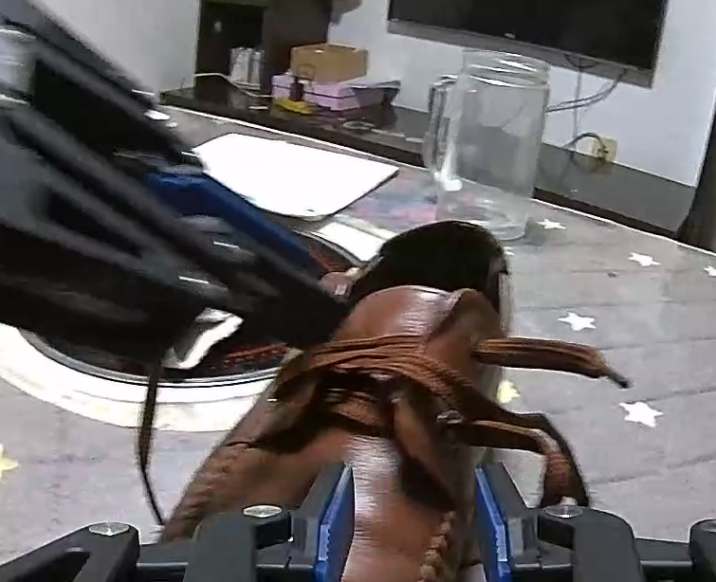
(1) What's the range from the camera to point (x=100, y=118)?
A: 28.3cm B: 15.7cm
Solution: B
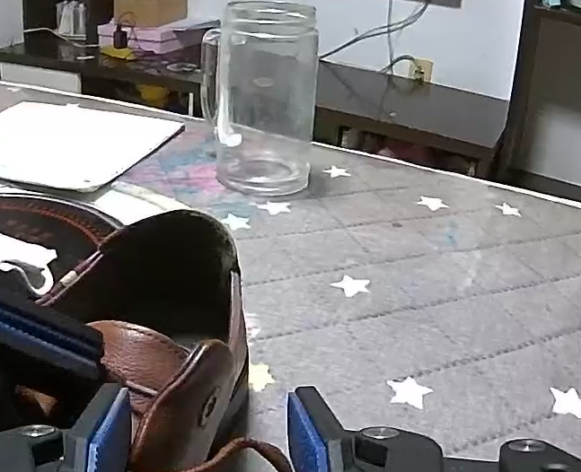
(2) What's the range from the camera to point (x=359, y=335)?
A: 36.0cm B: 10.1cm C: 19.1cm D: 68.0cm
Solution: A
